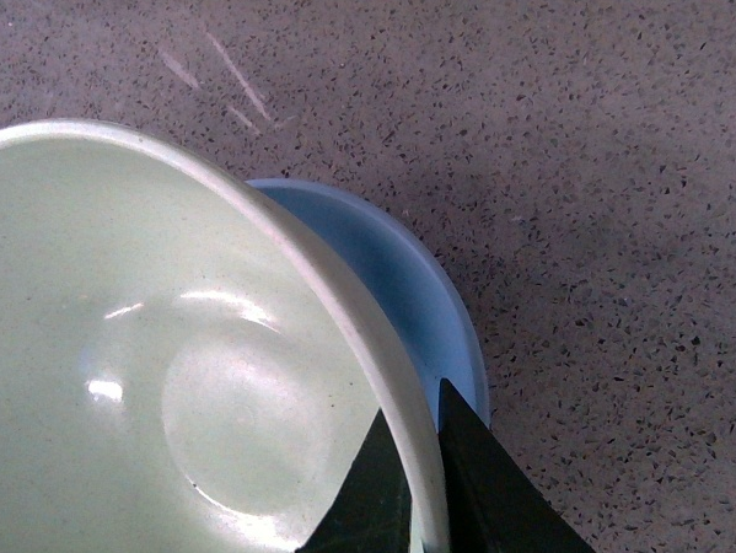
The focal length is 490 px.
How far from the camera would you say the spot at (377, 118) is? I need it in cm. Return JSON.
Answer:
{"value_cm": 20.4}
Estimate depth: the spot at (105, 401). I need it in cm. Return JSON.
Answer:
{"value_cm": 14.4}
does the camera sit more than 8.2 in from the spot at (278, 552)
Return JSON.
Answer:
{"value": false}
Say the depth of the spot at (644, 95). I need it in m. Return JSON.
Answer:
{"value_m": 0.179}
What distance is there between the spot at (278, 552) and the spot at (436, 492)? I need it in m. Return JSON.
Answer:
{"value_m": 0.087}
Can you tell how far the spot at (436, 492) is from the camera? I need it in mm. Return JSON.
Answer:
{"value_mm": 70}
